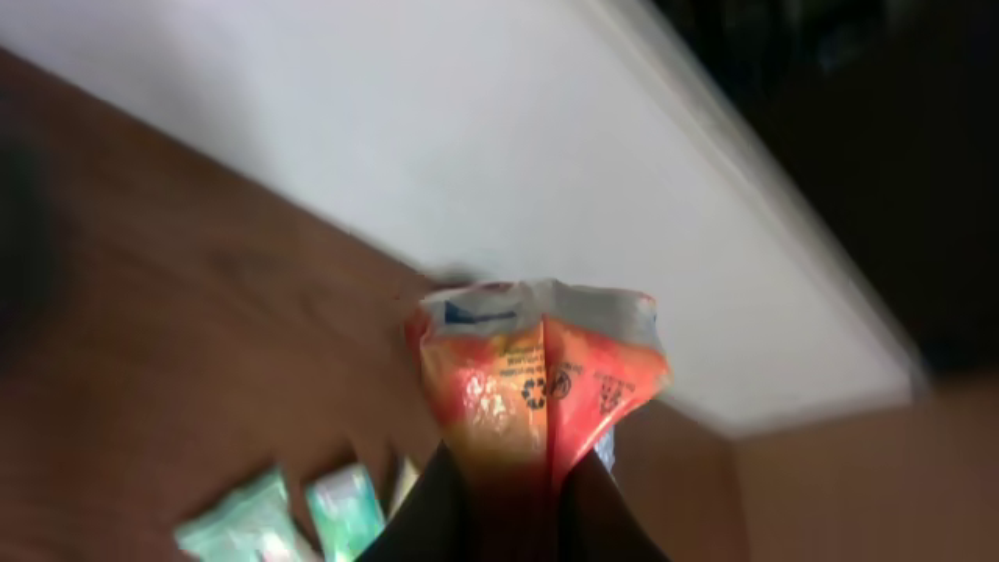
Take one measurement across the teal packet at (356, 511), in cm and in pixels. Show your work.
True size ≈ 5.3 cm
Edges: (316, 524), (378, 504)
Size in the image = √((378 − 316)² + (524 − 504)²) = 65 px
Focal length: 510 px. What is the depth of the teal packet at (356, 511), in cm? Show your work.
Depth = focal length × true size ÷ size in the image = 510 × 5.3 ÷ 65 = 41.6 cm
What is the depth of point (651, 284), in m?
0.657
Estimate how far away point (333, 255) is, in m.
0.555
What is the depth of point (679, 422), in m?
0.982
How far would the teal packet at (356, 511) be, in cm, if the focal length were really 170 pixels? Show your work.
Depth = focal length × true size ÷ size in the image = 170 × 5.3 ÷ 65 = 13.9 cm
